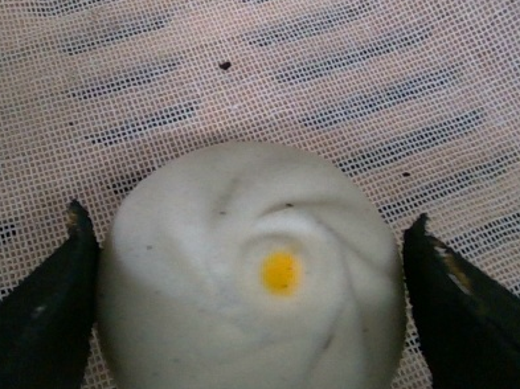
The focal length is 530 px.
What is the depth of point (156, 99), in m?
0.131
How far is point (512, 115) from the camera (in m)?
0.135
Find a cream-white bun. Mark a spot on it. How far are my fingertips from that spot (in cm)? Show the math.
Where the fingertips would meet: at (245, 244), depth ≈ 10.2 cm
Cream-white bun: at (246, 293), depth ≈ 7.6 cm
Forward = object depth − fingertip depth = 7.6 − 10.2 = -2.6 cm
Right of the fingertips ≈ -0.2 cm
Down from the fingertips ≈ 0.2 cm
Distance = √(forward² + right² + down²) = √((-2.6)² + (-0.2)² + 0.2²) = 2.6 cm
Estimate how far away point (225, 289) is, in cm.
7.6
